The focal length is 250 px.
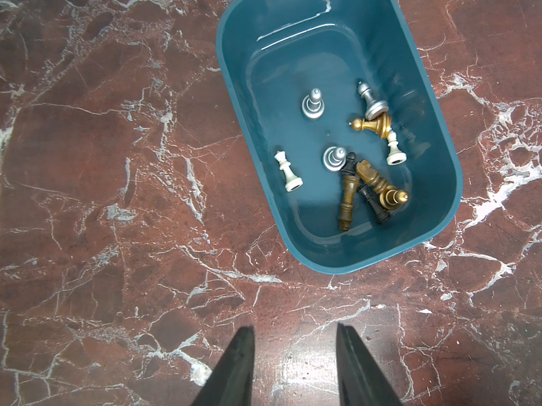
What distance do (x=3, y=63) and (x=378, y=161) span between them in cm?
42.4

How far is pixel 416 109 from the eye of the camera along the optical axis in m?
0.23

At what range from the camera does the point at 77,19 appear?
29.8 centimetres

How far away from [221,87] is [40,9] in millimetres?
217

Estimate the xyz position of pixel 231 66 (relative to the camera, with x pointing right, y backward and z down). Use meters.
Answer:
(-0.035, -0.235, -0.119)

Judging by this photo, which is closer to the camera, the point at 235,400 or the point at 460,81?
the point at 235,400

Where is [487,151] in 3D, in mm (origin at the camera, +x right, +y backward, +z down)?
(247, -264, -56)

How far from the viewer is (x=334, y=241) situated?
0.27 m

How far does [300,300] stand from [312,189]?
0.11 m

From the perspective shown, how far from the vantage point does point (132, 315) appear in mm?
289

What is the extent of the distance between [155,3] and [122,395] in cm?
40.0

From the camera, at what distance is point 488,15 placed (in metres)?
0.27

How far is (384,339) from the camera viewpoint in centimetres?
27.0

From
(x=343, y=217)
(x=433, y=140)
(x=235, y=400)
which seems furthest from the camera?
(x=343, y=217)

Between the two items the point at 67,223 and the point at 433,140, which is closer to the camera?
the point at 433,140

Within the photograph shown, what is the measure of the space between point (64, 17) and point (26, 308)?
0.981 ft

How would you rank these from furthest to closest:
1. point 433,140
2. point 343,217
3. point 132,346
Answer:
point 132,346 > point 343,217 > point 433,140

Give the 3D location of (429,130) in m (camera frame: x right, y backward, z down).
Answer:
(0.147, -0.219, -0.063)

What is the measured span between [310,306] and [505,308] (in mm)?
217

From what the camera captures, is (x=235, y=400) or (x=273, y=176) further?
(x=273, y=176)

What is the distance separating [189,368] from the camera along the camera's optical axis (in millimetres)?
284

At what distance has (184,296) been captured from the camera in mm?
285

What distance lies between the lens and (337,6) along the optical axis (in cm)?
25.0
